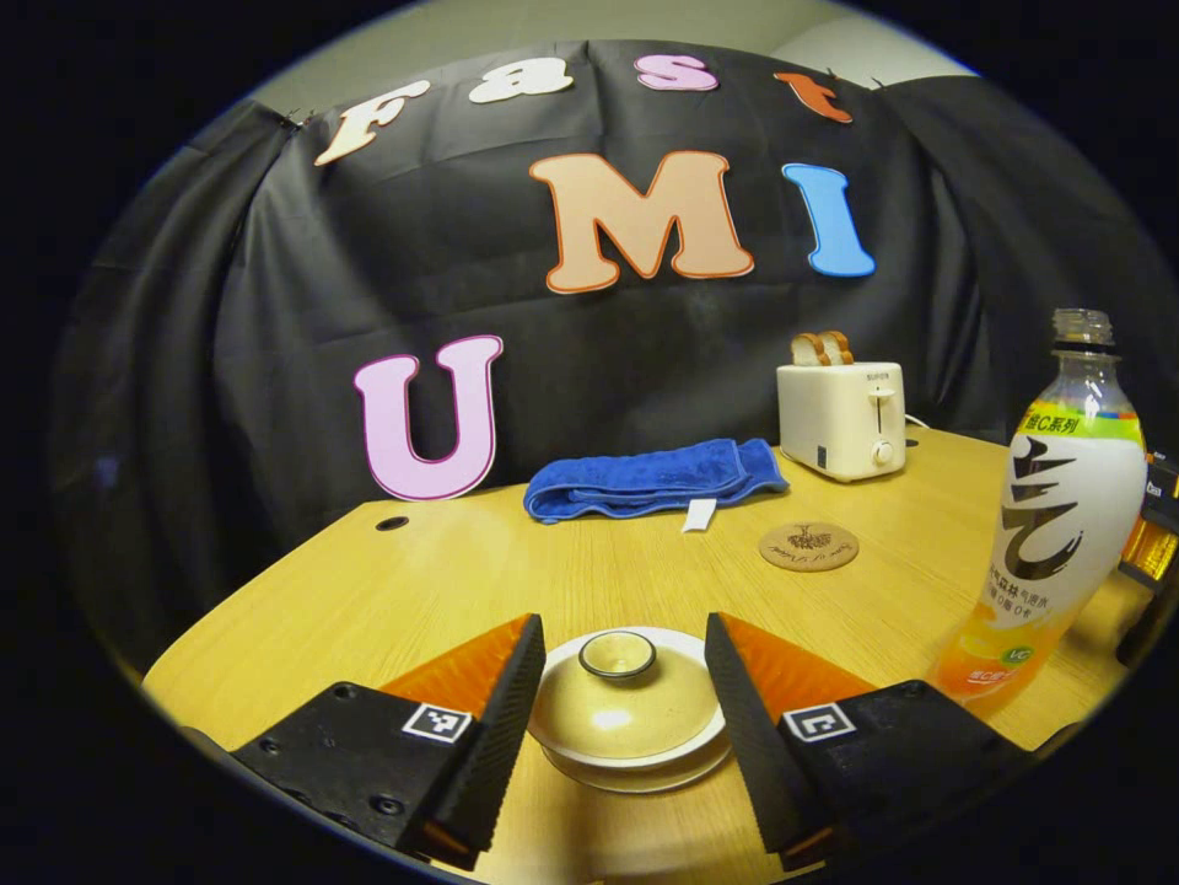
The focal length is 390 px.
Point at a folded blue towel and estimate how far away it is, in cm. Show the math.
Location: (651, 478)
Edges: (525, 509), (781, 474)
Size in pixels = √((781 − 525)² + (509 − 474)²) = 258 px
Physical size ≈ 32.3 cm
Depth = focal length × physical size ÷ size in pixels = 390 × 32.3 ÷ 258 = 48.8 cm
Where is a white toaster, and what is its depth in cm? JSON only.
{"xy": [840, 418], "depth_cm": 41.7}
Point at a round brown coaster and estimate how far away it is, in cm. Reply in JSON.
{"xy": [808, 547], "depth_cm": 31.7}
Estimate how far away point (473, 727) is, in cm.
6.5
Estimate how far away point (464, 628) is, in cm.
25.3
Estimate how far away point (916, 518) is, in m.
0.325
